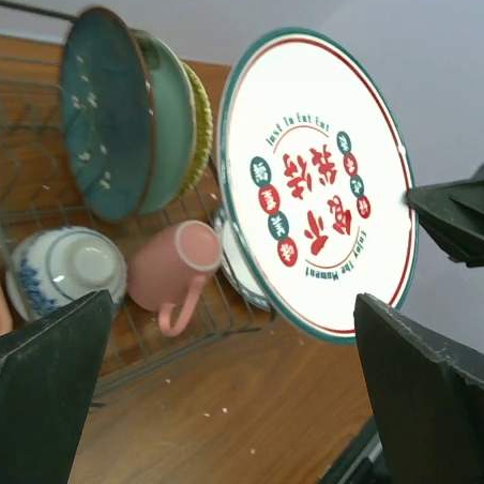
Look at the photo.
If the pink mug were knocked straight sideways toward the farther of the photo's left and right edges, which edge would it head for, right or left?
right

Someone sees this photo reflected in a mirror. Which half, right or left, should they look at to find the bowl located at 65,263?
right

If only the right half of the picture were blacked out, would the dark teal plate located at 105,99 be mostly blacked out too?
no

